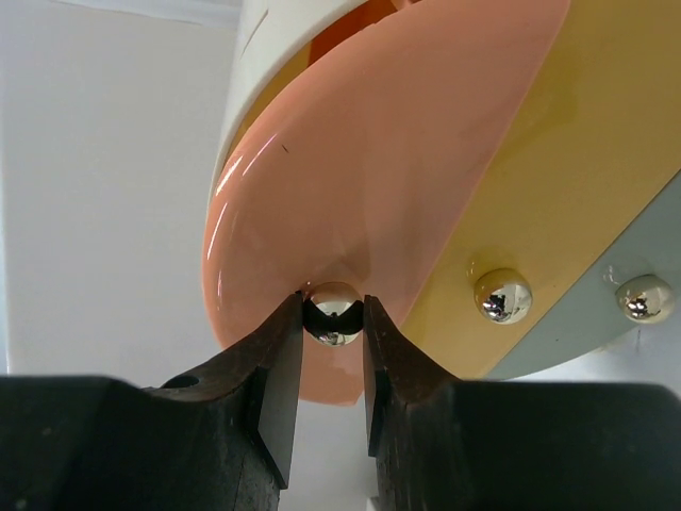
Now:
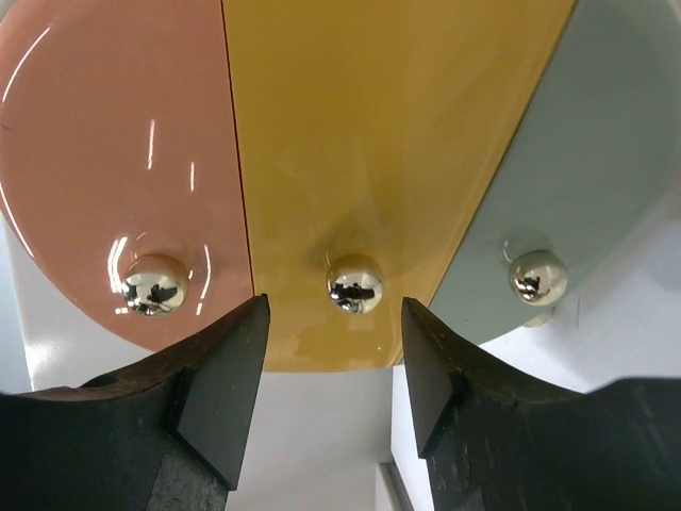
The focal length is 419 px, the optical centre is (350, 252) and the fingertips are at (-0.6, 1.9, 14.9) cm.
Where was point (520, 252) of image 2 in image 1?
[629, 277]
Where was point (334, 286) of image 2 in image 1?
[489, 298]
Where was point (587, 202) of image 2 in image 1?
out of view
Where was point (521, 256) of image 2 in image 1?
[631, 279]
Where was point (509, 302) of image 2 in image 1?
[602, 324]
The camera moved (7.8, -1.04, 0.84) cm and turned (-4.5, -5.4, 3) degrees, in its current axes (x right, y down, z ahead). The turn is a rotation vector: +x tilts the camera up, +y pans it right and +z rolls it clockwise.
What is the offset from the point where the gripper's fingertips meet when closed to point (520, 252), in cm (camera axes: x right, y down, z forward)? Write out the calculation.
Same point in image 1: (629, 277)
Lens distortion: small
Without the rotation = (629, 277) rotated by (4.5, 5.4, -3) degrees = (690, 228)
Parallax in x = 690 - 520 = 170 px
Pixels from centre = 690 - 350 = 340 px
Depth = (focal length × move right - pixels from centre × move ahead) / parallax = (419 × 7.8 - 340 × 0.84) / 170 = (3268.2 - 285.6) / 170 = 2982.6 / 170 = 17.5 cm
Right of the camera = (x - centre x) × depth / focal length = (520 - 350) × 17.5 / 419 = 7.1 cm
Down from the camera = (y - centre y) × depth / focal length = (252 - 252) × 17.5 / 419 = 0.0 cm
Offset = (right, down, depth) - fingertips = (7.1, 0.0, 17.5) - (-0.6, 1.9, 14.9) = (7.7, -1.9, 2.6) cm
Is that point where the fingertips would close? no
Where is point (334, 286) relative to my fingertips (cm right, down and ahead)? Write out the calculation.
Same point in image 1: (489, 298)
Lens distortion: small
Without the rotation = (489, 298) rotated by (4.5, 5.4, -3) degrees = (535, 257)
Parallax in x = 535 - 334 = 201 px
Pixels from centre = 535 - 350 = 185 px
Depth = (focal length × move right - pixels from centre × move ahead) / parallax = (419 × 7.8 - 185 × 0.84) / 201 = (3268.2 - 155.4) / 201 = 3112.8 / 201 = 15.5 cm
Right of the camera = (x - centre x) × depth / focal length = (334 - 350) × 15.5 / 419 = -0.6 cm
Down from the camera = (y - centre y) × depth / focal length = (286 - 252) × 15.5 / 419 = 1.3 cm
Offset = (right, down, depth) - fingertips = (-0.6, 1.3, 15.5) - (-0.6, 1.9, 14.9) = (0.0, -0.6, 0.6) cm
Is that point where the fingertips would close? maybe
